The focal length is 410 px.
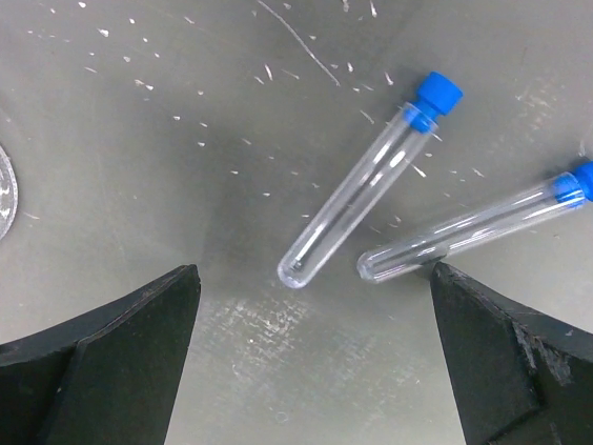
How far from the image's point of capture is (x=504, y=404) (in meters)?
0.089

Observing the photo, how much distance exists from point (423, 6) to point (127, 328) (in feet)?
0.419

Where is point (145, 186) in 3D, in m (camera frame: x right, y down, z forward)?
(-0.057, -0.014, 0.158)

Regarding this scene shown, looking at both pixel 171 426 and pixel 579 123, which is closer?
pixel 579 123

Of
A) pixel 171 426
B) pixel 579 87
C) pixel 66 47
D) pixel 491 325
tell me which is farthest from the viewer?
pixel 171 426

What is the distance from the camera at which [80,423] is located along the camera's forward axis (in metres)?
0.077

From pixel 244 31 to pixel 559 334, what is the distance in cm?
12.7

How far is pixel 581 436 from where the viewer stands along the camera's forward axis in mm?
64

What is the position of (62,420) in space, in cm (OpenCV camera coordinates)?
(-4.1, 3.4, 7.2)

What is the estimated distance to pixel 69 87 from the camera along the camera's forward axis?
15.3 centimetres

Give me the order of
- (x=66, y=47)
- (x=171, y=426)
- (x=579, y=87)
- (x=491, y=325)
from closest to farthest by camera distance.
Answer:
(x=491, y=325), (x=579, y=87), (x=66, y=47), (x=171, y=426)

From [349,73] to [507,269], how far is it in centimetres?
9.0

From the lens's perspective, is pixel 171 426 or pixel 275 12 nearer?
pixel 275 12

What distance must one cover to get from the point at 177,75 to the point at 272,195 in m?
0.054

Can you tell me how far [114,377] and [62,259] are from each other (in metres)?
0.101

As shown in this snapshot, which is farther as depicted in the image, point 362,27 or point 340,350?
point 340,350

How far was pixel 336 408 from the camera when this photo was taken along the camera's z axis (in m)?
0.169

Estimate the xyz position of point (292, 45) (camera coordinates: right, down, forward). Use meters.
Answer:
(-0.001, -0.060, 0.138)

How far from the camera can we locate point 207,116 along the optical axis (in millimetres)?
148

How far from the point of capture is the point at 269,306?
163 mm

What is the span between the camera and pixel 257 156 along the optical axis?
14.9cm

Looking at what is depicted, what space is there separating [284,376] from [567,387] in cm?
12.0

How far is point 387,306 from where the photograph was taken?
0.156 meters
